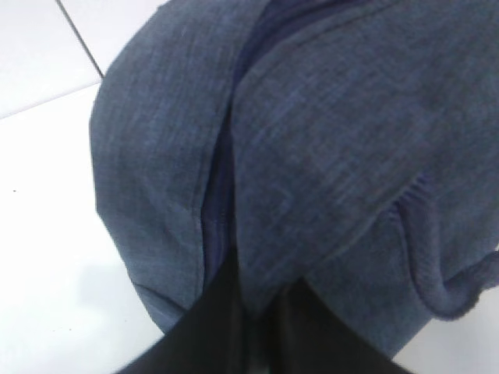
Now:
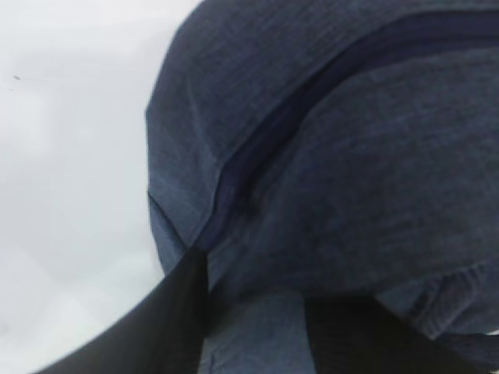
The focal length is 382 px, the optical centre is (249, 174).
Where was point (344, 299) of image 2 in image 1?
on the gripper
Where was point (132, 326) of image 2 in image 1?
on the gripper
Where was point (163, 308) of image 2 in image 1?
on the gripper
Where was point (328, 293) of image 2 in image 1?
on the gripper
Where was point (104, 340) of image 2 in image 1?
on the gripper
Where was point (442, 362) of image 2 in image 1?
on the gripper
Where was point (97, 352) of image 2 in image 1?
on the gripper
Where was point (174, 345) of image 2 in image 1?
on the gripper
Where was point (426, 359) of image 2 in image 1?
on the gripper
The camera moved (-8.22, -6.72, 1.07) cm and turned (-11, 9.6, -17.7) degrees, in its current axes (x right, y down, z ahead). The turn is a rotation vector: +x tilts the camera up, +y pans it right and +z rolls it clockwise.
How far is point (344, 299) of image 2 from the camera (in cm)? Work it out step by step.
In image 1: it moves with the camera, so can't triangulate
Estimated depth ≈ 8.7 cm
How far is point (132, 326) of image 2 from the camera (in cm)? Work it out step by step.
In image 1: it moves with the camera, so can't triangulate
Estimated depth ≈ 7.7 cm
